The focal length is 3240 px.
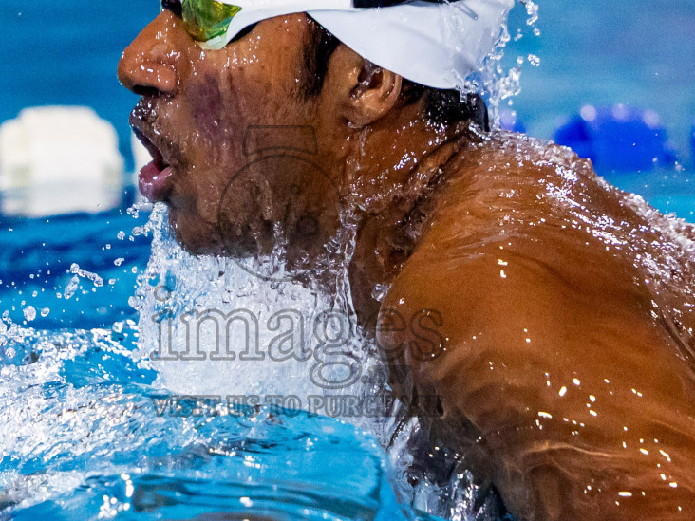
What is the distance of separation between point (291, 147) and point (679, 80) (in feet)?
23.1

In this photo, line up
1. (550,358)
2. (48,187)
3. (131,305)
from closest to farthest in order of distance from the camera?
(550,358) < (131,305) < (48,187)

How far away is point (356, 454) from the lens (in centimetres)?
424

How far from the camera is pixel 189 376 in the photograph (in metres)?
5.24

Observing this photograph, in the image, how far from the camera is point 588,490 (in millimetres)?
3314

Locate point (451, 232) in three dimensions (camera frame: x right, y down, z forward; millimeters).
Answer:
(117, -32, 3637)

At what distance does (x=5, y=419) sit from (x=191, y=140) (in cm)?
95

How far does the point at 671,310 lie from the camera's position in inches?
148

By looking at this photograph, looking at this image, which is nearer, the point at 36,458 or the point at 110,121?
the point at 36,458

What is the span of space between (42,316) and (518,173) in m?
2.56

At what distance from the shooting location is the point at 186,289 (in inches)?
204

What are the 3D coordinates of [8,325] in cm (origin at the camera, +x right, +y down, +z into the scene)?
(-64, 12, 605)

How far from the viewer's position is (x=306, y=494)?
402 centimetres

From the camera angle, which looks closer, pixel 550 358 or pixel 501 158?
pixel 550 358

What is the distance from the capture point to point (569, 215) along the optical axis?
378cm

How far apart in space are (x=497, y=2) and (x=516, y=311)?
3.71 ft

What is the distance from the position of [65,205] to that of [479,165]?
4131mm

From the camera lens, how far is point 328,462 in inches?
166

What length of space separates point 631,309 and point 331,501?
1.88ft

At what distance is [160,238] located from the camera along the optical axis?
4910 mm

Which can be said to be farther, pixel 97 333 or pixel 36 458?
pixel 97 333

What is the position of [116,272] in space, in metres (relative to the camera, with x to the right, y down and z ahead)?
(-0.50, 0.03, 6.93)

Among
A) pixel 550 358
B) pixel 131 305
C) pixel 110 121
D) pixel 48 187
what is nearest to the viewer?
pixel 550 358
